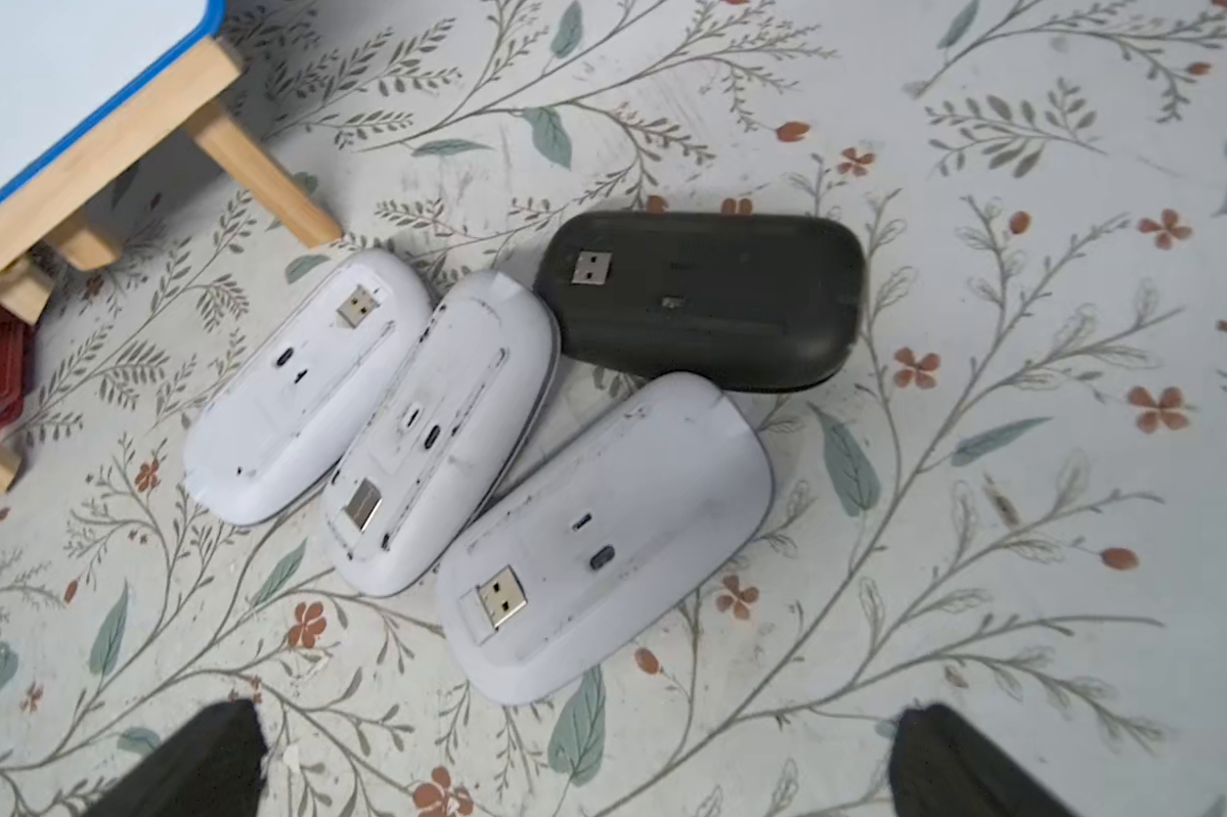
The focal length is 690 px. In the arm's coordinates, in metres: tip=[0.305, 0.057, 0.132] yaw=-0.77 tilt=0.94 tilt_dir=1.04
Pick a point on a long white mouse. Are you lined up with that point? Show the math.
Long white mouse: pixel (644, 506)
Where the gripper would land if it went straight down: (712, 717)
Gap right in the image ~ -0.013 m
Gap up in the image ~ 0.053 m
Image right, in the arm's axes = (cos(yaw), sin(yaw)) = (cos(-0.77), sin(-0.77)) = (0.718, -0.696)
Image up, in the arm's axes = (-sin(yaw), cos(yaw)) = (0.696, 0.718)
Move = gap right * image right + gap up * image up = -0.013 * (0.718, -0.696) + 0.053 * (0.696, 0.718) = (0.028, 0.047) m
Goal = tip + move = (0.305, 0.057) + (0.028, 0.047) = (0.333, 0.104) m
Length of the move = sqrt(0.028**2 + 0.047**2) = 0.055 m
Lined up (within 0.02 m)? 0.055 >= 0.02, so no
